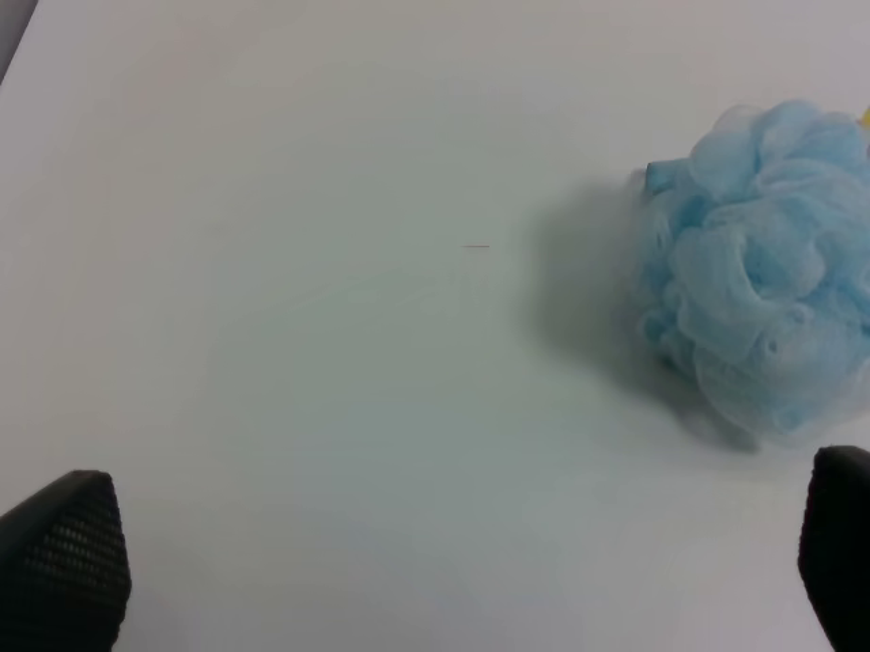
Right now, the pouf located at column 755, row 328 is 24.7 cm from the gripper tips.
